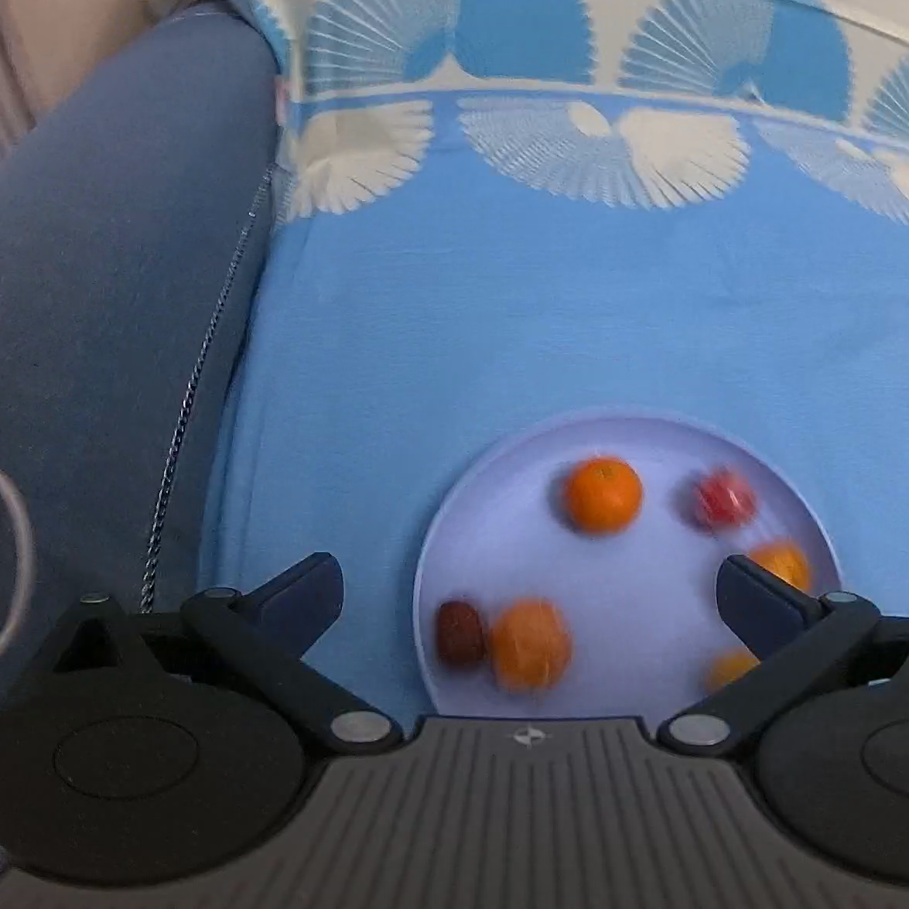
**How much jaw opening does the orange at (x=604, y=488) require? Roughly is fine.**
4 centimeters

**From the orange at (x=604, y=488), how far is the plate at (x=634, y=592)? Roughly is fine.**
5 centimeters

